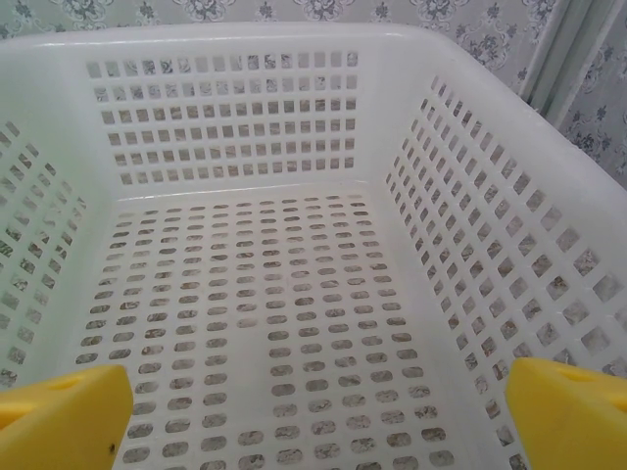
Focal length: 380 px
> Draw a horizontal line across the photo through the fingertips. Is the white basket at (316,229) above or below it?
above
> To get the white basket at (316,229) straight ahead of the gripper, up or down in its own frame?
down
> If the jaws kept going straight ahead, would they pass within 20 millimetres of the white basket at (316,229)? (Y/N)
N
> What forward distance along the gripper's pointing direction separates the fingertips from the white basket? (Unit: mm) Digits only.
163
